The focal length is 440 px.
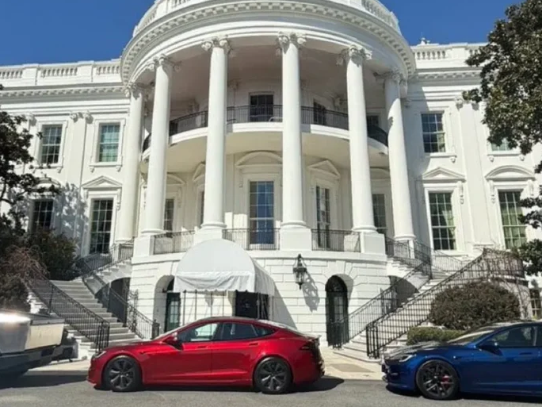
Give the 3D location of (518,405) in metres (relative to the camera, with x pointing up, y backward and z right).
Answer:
(-3.23, -7.17, 3.97)

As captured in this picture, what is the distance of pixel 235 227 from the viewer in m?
18.7

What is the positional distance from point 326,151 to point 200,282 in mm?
9298

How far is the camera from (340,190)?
2082 cm

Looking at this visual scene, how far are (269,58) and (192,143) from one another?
207 inches

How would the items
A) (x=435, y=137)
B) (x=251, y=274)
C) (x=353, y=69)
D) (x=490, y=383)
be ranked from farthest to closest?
1. (x=435, y=137)
2. (x=353, y=69)
3. (x=251, y=274)
4. (x=490, y=383)

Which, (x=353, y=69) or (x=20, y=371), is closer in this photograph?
(x=20, y=371)

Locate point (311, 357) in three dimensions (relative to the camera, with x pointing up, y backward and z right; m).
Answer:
(-2.81, -8.12, 0.73)

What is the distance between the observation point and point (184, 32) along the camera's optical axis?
18.7 m

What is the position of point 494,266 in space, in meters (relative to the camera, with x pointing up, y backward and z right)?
(-2.20, -15.51, 7.76)

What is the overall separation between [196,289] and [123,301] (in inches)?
173

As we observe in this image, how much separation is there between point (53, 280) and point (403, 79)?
1769 centimetres

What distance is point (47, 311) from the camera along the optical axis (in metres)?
14.0

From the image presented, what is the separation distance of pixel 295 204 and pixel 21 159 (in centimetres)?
1180

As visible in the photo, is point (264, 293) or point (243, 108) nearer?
point (264, 293)

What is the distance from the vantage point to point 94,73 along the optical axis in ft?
81.2

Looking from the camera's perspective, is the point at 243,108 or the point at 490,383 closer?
the point at 490,383

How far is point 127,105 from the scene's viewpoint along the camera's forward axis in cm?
2391

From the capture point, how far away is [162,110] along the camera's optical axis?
18619mm

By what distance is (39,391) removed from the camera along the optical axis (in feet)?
26.0

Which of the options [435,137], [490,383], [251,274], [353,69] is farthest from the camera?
[435,137]

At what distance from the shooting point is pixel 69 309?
1480 centimetres

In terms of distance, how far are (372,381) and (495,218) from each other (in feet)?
47.8
